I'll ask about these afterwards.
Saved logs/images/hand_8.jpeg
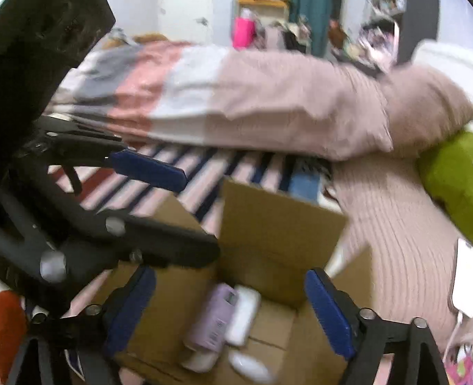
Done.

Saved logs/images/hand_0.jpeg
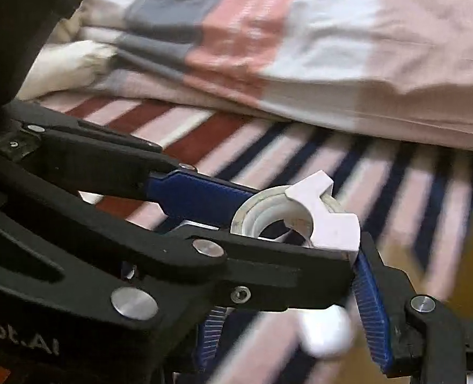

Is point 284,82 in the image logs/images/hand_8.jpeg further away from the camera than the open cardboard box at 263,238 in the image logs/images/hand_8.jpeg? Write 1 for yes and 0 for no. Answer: 1
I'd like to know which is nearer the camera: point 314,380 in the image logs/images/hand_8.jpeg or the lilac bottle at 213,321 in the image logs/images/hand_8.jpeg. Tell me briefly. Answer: Pretty sure it's point 314,380 in the image logs/images/hand_8.jpeg.
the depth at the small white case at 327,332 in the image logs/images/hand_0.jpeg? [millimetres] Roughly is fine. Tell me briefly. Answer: About 273 mm.
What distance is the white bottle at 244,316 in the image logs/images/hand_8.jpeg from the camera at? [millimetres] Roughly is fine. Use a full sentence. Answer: The white bottle at 244,316 in the image logs/images/hand_8.jpeg sits about 238 mm away.
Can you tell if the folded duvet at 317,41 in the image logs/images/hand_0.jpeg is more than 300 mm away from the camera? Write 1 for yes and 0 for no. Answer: 1
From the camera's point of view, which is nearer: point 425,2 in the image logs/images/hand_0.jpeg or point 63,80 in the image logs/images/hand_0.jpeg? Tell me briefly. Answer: Closer: point 425,2 in the image logs/images/hand_0.jpeg
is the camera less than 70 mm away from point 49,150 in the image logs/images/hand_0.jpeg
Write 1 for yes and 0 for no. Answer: 0
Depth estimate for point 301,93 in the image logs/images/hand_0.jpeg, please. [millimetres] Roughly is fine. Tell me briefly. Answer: I'd say 494 mm.
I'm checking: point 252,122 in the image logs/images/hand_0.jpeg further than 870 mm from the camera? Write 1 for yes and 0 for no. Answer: 0
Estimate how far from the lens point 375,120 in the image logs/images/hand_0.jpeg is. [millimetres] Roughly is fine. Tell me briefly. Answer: About 449 mm.
